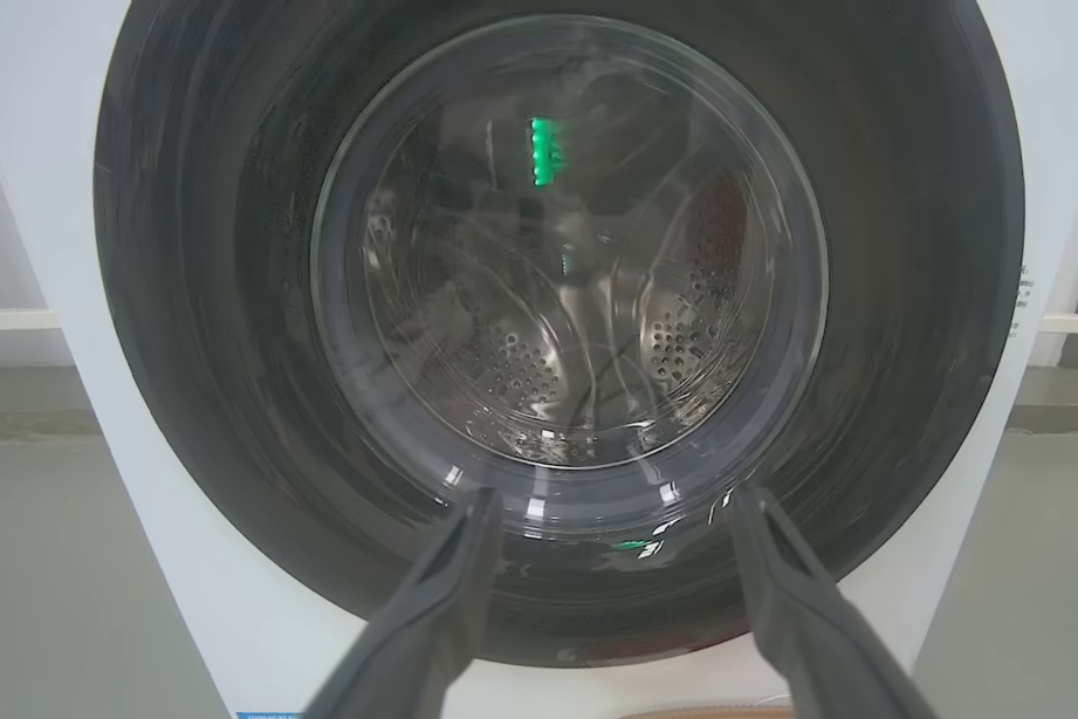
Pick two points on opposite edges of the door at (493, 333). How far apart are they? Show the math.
True span ~ 47.2 cm
Opposite edges: (117, 333), (1007, 333)
Span in pixels = 1007 - 117 = 890 px
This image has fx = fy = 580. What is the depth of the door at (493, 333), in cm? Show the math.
Distance = focal length * true span / span in pixels = 580 * 47.2 / 890 = 30.8 cm
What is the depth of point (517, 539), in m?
0.401
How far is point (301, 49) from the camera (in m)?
0.253
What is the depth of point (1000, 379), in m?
0.375
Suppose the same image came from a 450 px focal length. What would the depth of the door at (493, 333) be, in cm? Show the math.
Distance = focal length * true span / span in pixels = 450 * 47.2 / 890 = 23.9 cm
